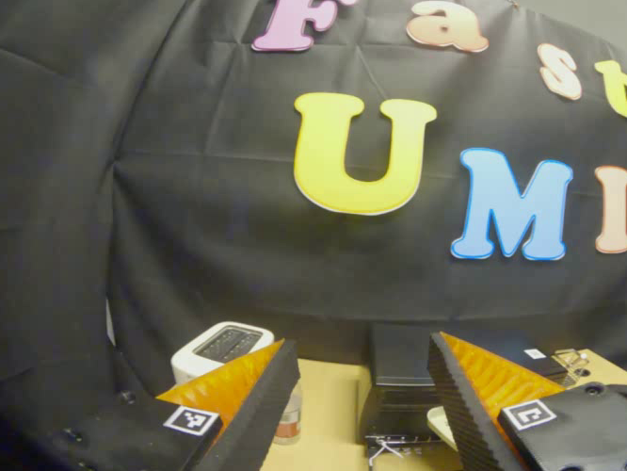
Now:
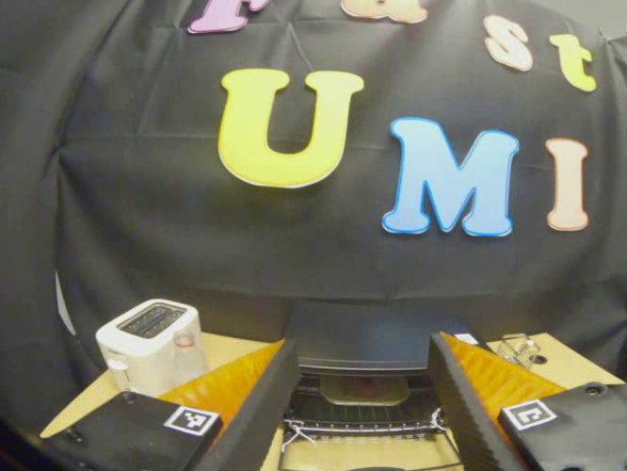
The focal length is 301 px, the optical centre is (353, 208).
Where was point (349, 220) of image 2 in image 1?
[420, 246]
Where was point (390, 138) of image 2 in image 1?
[459, 168]
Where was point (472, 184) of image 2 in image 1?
[532, 211]
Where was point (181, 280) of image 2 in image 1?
[252, 302]
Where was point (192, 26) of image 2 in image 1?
[256, 43]
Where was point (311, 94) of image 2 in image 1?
[386, 122]
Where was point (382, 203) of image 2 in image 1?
[451, 230]
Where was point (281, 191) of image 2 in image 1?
[357, 217]
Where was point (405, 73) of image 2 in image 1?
[470, 102]
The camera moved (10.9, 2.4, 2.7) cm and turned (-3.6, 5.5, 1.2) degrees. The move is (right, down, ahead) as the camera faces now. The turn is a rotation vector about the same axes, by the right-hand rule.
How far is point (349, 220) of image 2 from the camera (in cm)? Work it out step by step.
Same point in image 1: (420, 246)
Lens distortion: too large to triangulate
Depth by eye ≈ 69.7 cm
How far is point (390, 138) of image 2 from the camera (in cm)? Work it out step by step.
Same point in image 1: (459, 168)
Lens distortion: too large to triangulate
Depth by eye ≈ 70.4 cm
